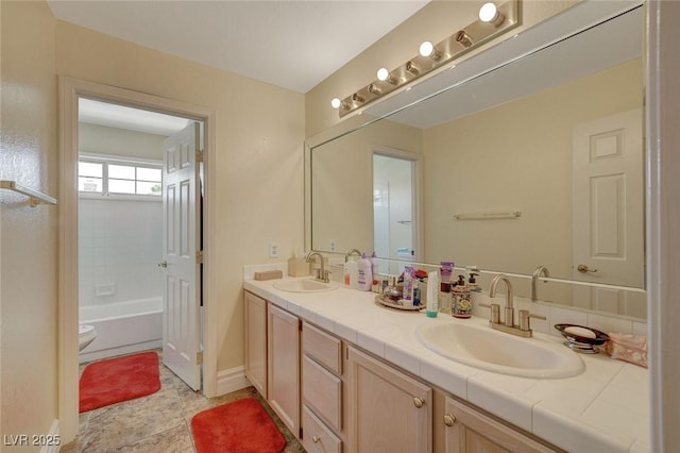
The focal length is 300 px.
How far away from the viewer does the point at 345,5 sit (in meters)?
1.59

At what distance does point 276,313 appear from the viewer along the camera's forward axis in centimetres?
178

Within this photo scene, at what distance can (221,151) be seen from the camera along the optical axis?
7.13 feet

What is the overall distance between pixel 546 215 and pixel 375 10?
4.50 feet

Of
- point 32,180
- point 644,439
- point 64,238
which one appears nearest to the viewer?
point 644,439

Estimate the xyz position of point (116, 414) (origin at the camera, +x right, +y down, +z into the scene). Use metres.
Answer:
(-1.46, 1.23, 1.94)

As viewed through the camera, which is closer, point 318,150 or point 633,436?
point 633,436

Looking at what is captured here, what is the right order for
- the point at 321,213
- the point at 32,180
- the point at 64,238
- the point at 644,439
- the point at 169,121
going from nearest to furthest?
1. the point at 644,439
2. the point at 32,180
3. the point at 64,238
4. the point at 321,213
5. the point at 169,121

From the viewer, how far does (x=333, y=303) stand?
1.60 m

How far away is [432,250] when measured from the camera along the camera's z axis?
159 centimetres

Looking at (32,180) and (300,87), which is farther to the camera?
(300,87)

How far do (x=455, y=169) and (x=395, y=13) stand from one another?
944 millimetres

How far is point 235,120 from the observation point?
7.37 feet

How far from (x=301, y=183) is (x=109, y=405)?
209 cm

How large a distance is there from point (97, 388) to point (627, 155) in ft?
11.1

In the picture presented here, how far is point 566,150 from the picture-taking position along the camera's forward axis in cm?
112

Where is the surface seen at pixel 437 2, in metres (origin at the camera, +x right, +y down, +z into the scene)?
(0.50, -1.14, 1.51)

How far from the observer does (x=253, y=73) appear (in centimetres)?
227

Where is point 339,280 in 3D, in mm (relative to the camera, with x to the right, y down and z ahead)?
(-4, 395, 2178)

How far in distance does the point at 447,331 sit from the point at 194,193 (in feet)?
6.26

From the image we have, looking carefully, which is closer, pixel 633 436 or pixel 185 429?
pixel 633 436

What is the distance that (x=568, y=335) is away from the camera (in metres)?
0.98

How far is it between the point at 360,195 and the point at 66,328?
1942 mm
